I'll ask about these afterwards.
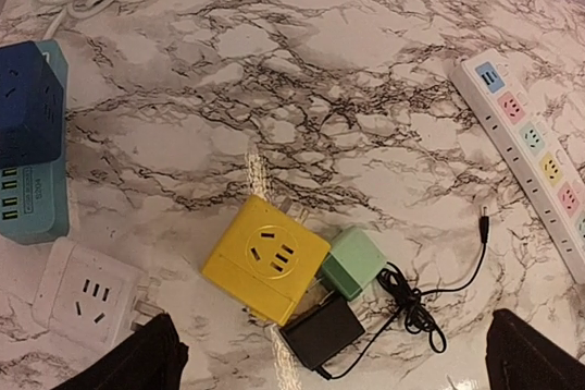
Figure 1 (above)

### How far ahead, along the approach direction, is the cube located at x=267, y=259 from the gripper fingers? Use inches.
3.8 inches.

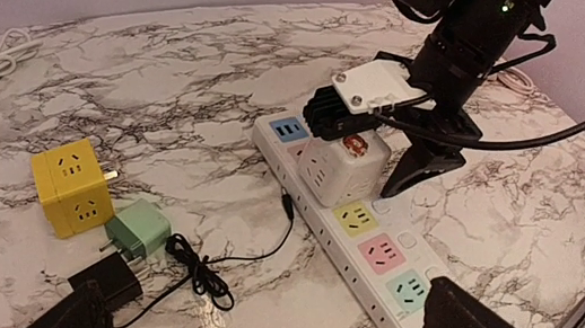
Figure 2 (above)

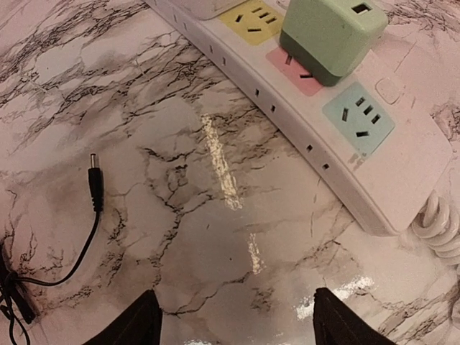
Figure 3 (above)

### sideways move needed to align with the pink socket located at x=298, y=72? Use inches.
1.3 inches to the right.

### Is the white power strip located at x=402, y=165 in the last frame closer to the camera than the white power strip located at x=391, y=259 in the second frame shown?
Yes.

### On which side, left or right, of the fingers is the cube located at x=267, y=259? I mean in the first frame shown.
Left.

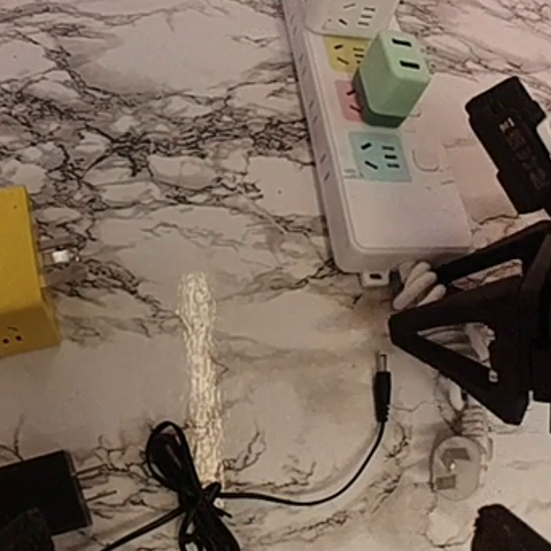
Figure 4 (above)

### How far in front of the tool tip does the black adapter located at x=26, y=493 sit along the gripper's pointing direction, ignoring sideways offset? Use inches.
3.1 inches.

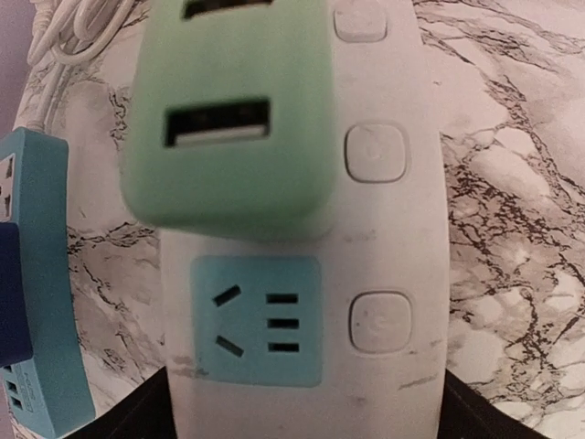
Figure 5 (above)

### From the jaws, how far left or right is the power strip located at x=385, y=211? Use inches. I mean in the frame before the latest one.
2.7 inches to the right.

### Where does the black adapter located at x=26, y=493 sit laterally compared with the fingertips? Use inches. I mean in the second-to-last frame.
3.9 inches to the left.

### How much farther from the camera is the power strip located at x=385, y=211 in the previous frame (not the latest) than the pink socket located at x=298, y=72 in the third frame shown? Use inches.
6.8 inches.

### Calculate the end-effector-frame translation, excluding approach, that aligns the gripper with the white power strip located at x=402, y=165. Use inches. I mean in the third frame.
3.5 inches to the right, 1.9 inches up.

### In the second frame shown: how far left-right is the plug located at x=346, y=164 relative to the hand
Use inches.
2.5 inches to the right.

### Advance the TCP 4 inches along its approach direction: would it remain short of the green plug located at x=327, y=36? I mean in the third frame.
No.

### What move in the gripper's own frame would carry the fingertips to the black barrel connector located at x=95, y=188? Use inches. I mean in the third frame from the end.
3.4 inches to the left, 1.0 inches up, 2.1 inches forward.

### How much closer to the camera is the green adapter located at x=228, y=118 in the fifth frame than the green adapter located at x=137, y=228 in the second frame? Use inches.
9.9 inches.

